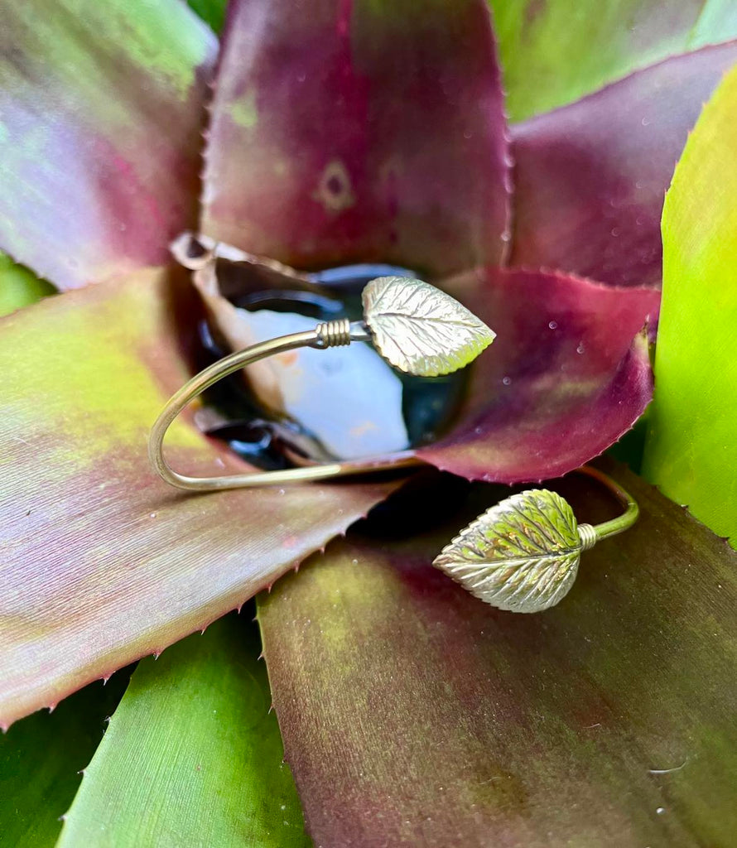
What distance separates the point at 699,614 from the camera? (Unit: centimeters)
14.1 centimeters.
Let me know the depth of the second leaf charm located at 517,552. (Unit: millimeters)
136 millimeters.
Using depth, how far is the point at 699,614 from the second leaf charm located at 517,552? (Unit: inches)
1.1 inches.
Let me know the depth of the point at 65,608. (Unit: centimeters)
14.1 centimeters.
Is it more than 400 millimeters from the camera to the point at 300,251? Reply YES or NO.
NO.
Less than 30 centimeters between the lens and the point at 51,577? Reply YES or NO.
YES.
